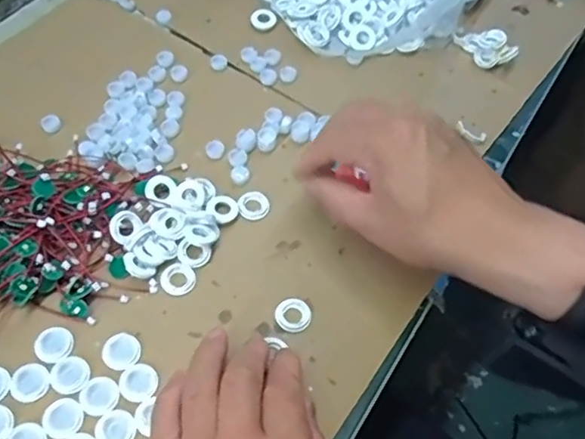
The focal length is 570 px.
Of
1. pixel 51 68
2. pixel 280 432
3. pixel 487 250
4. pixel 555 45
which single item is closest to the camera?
pixel 280 432

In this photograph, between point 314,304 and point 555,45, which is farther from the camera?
point 555,45

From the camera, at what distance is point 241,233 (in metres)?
0.404

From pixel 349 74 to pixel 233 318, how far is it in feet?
0.808

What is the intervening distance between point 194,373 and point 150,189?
0.509 feet

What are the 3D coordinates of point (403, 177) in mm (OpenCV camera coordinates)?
(62, -23, 320)

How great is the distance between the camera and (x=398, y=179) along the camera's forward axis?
322 mm

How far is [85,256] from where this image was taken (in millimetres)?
374

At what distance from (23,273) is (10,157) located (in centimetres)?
10.2

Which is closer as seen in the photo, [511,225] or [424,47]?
[511,225]

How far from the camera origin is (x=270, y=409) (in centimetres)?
28.7

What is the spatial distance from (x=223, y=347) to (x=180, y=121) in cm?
20.3

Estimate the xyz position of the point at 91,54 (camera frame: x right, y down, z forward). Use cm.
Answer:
(-17.4, -14.3, 49.0)

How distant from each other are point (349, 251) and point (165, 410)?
0.171 meters

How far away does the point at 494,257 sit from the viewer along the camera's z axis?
0.313 m

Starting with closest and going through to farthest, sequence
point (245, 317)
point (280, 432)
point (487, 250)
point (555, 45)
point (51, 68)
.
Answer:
1. point (280, 432)
2. point (487, 250)
3. point (245, 317)
4. point (51, 68)
5. point (555, 45)

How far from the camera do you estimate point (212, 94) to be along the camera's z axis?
1.551 feet

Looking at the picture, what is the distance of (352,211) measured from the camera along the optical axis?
350mm

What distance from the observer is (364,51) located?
0.500 metres

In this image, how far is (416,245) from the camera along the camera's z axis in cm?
33.0

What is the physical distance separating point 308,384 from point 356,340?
0.146ft

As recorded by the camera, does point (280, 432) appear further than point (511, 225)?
No

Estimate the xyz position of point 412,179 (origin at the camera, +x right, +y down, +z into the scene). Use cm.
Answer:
(6.6, -2.2, 31.9)
